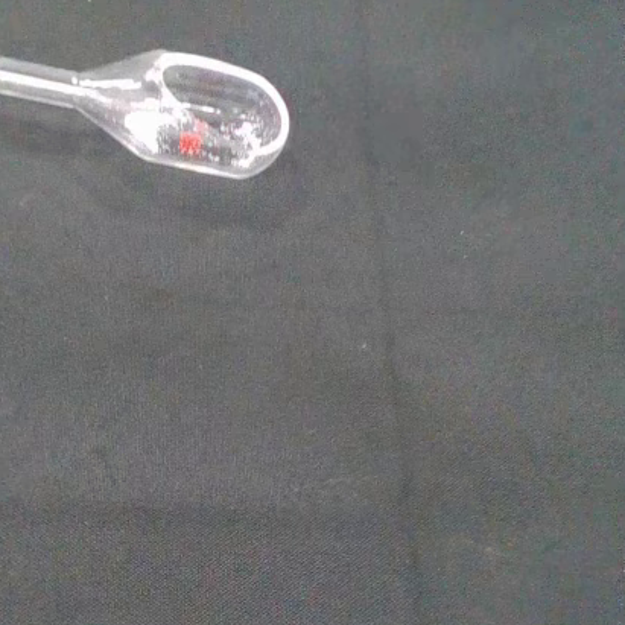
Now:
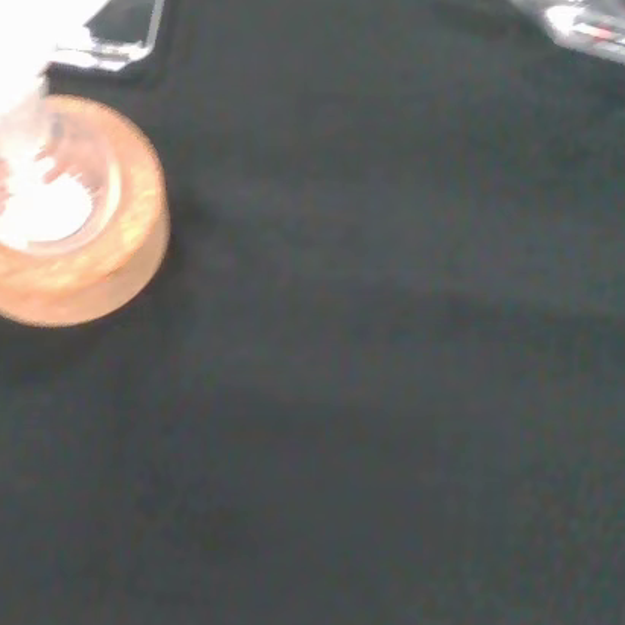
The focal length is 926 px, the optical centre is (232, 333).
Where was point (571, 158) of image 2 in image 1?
[151, 301]
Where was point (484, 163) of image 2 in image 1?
[41, 318]
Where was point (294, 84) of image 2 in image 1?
out of view
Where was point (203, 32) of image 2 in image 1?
out of view
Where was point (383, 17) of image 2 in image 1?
out of view
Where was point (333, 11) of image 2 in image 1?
out of view
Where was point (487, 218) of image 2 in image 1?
[42, 391]
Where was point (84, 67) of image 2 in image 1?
out of view
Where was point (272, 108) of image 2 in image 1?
out of view
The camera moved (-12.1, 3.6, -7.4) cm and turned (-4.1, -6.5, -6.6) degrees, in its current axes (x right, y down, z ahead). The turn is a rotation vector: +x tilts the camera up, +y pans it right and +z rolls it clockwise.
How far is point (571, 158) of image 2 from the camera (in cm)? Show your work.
In image 1: (151, 301)
Lens distortion: small
Without the rotation = (151, 301) rotated by (4.1, 6.5, 6.6) degrees = (264, 232)
Shift in x = 264 - 571 = -307 px
Pixels from centre = 264 - 232 = 32 px
Depth = (focal length × move right - pixels from centre × move ahead) / shift = (926 × (-12.1) - 32 × (-7.4)) / (-307) = (-11204.6 - (-236.8)) / (-307) = -10967.8 / (-307) = 35.7 cm
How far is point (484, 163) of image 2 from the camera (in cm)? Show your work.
In image 1: (41, 318)
Lens distortion: small
Without the rotation = (41, 318) rotated by (4.1, 6.5, 6.6) degrees = (154, 237)
Shift in x = 154 - 484 = -330 px
Pixels from centre = 154 - 232 = -78 px
Depth = (focal length × move right - pixels from centre × move ahead) / shift = (926 × (-12.1) - (-78) × (-7.4)) / (-330) = (-11204.6 - 577.2) / (-330) = -11781.8 / (-330) = 35.7 cm
